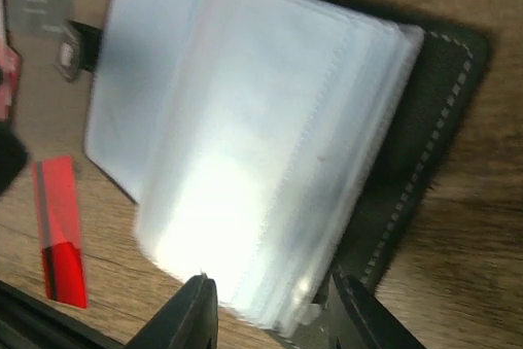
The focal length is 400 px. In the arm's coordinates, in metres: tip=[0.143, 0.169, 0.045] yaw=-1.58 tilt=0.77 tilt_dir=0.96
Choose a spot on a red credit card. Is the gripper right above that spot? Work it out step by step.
Red credit card: at (56, 199)
Where the gripper would land: (324, 275)
Error right in the image ≈ -0.184 m
Error up in the image ≈ 0.004 m
Image right, in the arm's axes = (cos(yaw), sin(yaw)) = (cos(-1.58), sin(-1.58)) = (-0.009, -1.000)
Image up, in the arm's axes = (-sin(yaw), cos(yaw)) = (1.000, -0.009)
Move = error right · image right + error up · image up = -0.184 · (-0.009, -1.000) + 0.004 · (1.000, -0.009) = (0.006, 0.184) m
Goal = tip + move = (0.143, 0.169) + (0.006, 0.184) = (0.149, 0.353) m
Length of the move = √(0.006² + 0.184²) = 0.184 m
Lined up (within 0.02 m)? 0.184 ≥ 0.02, so no
